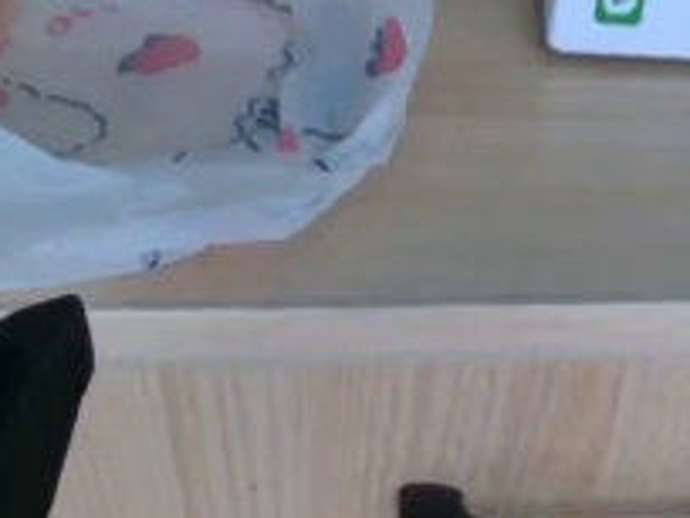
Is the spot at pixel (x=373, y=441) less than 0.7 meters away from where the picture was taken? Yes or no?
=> yes
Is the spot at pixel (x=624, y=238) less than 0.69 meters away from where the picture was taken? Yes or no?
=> yes
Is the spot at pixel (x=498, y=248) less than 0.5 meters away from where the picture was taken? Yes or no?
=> yes
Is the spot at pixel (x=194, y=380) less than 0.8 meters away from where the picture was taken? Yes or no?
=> yes
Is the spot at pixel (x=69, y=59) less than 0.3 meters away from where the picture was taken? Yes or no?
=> no
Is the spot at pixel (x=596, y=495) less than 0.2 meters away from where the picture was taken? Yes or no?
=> no
